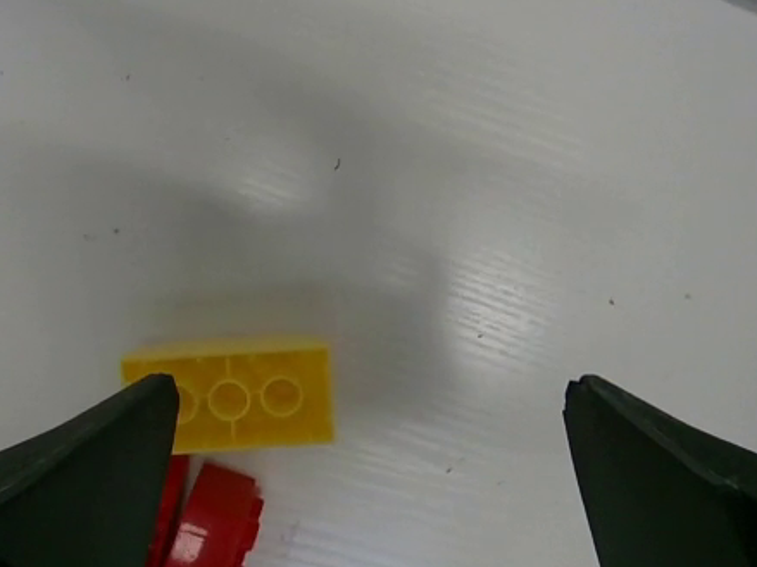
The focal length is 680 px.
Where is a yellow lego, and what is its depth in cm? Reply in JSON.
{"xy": [252, 393], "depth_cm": 20.7}
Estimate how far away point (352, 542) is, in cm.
24.0
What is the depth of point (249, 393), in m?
0.207
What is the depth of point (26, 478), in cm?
8.9
